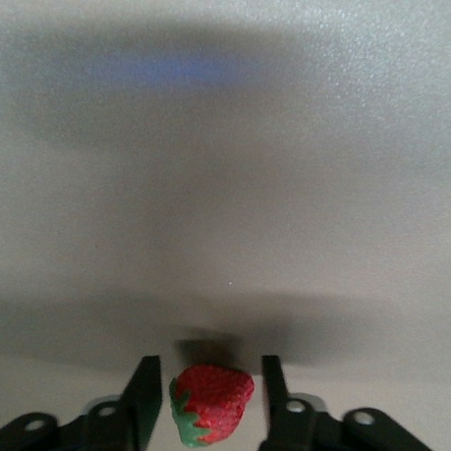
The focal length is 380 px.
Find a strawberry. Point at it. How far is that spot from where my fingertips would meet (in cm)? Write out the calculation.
Where the fingertips would meet: at (211, 375), depth ~ 16.4 cm
Strawberry: at (210, 395), depth ~ 14.4 cm
Ahead = object depth - fingertip depth = 14.4 - 16.4 = -2.0 cm
Right of the fingertips ~ 0.1 cm
Down from the fingertips ~ 0.1 cm
Distance = sqrt(ahead**2 + right**2 + down**2) = sqrt((-2.0)**2 + 0.1**2 + 0.1**2) = 2.0 cm
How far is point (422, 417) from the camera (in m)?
0.178
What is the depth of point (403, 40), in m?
0.113
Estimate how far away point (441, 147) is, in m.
0.126
